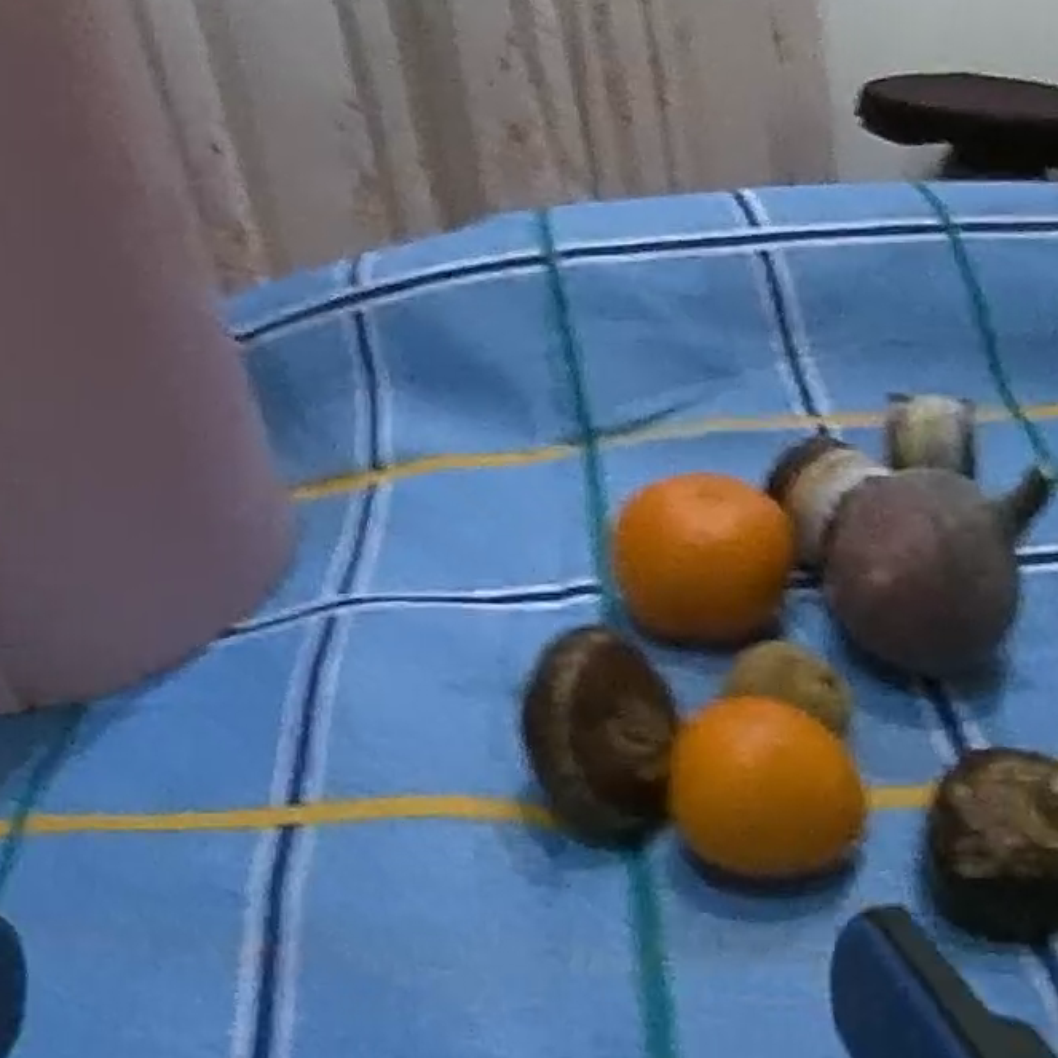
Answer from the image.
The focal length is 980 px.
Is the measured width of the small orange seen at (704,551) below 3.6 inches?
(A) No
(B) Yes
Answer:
B
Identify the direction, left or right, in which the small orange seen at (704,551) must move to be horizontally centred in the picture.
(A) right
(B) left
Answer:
B
